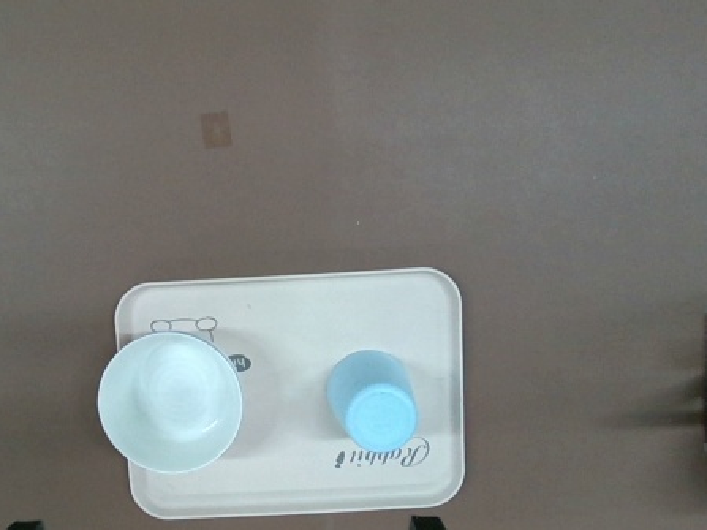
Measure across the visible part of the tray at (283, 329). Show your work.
Physical size: about 22.1 cm
Opposite edges: (286, 275), (299, 512)
Apparent size = sqrt((299 - 286)^2 + (512 - 275)^2) = 237 px
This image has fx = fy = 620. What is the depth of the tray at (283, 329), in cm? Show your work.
Distance from the camera = focal length * physical size / apparent size = 620 * 22.1 / 237 = 57.8 cm
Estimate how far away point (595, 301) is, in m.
0.542
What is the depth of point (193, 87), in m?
0.527
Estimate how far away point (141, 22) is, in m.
0.522
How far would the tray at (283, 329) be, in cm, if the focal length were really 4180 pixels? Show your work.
Distance from the camera = focal length * physical size / apparent size = 4180 * 22.1 / 237 = 389.8 cm
